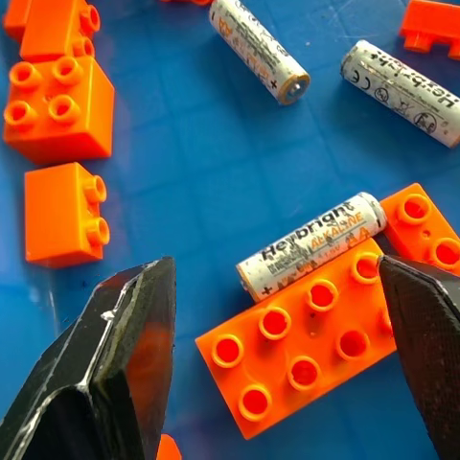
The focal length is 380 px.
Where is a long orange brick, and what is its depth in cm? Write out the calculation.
Location: (310, 331)
Endpoints: (281, 290), (337, 385)
Span in pixels = sqrt((337 - 281)^2 + (385 - 290)^2) = 110 px
True span ≈ 3.0 cm
Depth = focal length * true span / span in pixels = 380 * 3.0 / 110 = 10.4 cm
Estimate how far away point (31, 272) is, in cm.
12.2
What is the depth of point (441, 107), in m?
0.121
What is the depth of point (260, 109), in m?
0.142
